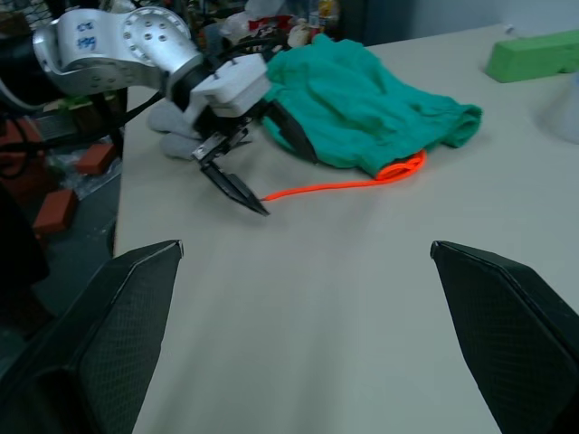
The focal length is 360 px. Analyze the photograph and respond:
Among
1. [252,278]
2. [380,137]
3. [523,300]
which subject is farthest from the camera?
[380,137]

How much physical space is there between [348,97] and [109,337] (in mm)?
440

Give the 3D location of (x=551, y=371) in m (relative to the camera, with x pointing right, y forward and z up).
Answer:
(0.044, 0.058, -0.026)

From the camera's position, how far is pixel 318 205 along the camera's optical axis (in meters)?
0.344

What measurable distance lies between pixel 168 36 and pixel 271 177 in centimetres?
16.5

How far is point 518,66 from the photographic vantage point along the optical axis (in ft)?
1.712

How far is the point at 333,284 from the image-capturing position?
271 mm

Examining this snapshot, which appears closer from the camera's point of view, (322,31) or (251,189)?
(251,189)

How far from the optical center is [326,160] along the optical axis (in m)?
0.389

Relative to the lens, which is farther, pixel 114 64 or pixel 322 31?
pixel 322 31

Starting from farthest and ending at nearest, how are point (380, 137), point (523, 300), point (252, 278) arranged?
point (380, 137)
point (252, 278)
point (523, 300)

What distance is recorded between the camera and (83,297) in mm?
64

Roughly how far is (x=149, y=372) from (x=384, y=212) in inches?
11.08

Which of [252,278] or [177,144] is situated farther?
[177,144]

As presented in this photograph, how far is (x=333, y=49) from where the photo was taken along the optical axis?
56.5cm

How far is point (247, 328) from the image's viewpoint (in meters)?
0.250

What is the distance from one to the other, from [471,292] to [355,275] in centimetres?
19.6

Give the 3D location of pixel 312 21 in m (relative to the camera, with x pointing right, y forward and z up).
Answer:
(0.067, 1.022, 0.563)

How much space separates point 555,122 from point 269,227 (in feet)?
1.230

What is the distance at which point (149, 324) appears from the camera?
0.254ft

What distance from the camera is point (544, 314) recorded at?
6.1 cm

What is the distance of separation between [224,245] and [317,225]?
0.278 feet

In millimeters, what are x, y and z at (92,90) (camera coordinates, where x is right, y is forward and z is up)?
(-171, 305, 108)
